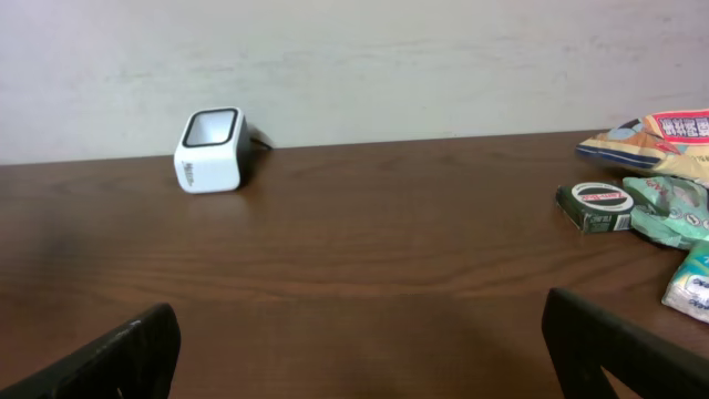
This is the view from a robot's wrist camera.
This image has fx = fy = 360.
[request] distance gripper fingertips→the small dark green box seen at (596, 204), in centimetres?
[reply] About 37.9 centimetres.
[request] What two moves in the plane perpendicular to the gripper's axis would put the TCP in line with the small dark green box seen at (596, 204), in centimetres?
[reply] Right by 25.5 centimetres, down by 9.0 centimetres.
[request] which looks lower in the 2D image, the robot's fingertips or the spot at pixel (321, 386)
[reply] The spot at pixel (321, 386).
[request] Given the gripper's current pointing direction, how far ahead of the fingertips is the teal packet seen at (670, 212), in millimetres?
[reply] About 233 millimetres.
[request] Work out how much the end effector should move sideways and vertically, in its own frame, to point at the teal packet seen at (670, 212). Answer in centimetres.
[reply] Right by 30.3 centimetres, down by 8.2 centimetres.
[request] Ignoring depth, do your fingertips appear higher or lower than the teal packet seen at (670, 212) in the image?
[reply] Lower.
